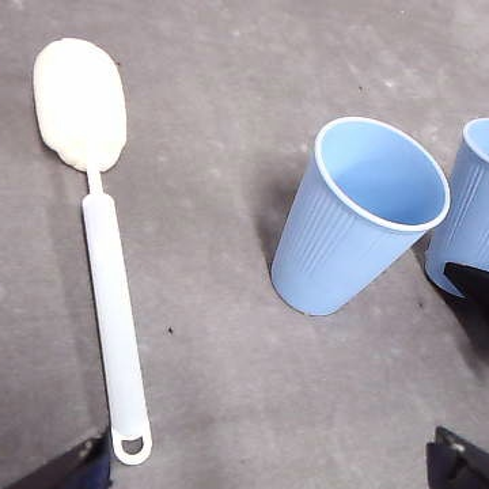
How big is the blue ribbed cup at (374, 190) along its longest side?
11.7 centimetres
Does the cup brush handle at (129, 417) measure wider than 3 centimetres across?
no
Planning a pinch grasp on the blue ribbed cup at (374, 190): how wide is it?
7.1 centimetres
